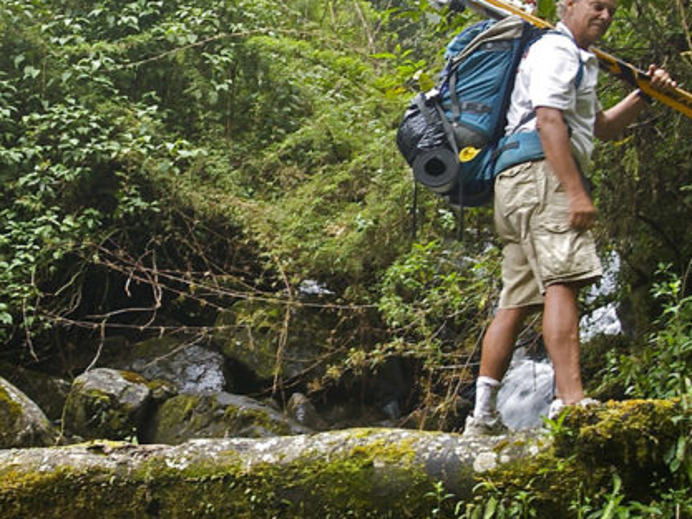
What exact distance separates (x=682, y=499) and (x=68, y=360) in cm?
738

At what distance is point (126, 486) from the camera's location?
3828mm

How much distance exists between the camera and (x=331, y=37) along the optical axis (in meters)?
13.2

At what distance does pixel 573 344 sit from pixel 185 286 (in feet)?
21.7

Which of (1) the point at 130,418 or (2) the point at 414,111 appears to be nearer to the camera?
(2) the point at 414,111

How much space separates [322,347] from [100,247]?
238 cm

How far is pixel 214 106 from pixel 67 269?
8.11 feet

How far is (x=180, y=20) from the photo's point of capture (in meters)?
11.5

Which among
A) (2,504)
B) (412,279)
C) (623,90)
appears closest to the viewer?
(2,504)

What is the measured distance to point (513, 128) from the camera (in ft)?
16.6

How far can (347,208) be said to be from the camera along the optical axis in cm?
972

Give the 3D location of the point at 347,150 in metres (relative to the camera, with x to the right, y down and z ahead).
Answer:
(0.00, -1.07, 10.53)

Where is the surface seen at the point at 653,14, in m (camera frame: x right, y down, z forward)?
(2.03, -1.64, 7.34)

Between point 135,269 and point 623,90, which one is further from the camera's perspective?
point 135,269

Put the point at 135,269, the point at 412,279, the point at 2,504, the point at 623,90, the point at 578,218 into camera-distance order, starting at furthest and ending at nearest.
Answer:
the point at 135,269, the point at 412,279, the point at 623,90, the point at 578,218, the point at 2,504

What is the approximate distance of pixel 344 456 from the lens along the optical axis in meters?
3.90

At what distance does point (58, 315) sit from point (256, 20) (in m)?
4.24

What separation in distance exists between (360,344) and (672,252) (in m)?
3.05

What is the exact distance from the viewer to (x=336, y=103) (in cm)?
1092

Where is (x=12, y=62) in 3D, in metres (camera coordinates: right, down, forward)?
(-3.56, -2.11, 11.11)

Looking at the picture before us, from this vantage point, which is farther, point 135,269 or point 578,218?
point 135,269

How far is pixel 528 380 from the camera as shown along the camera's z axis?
8.96m

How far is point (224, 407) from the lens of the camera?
365 inches
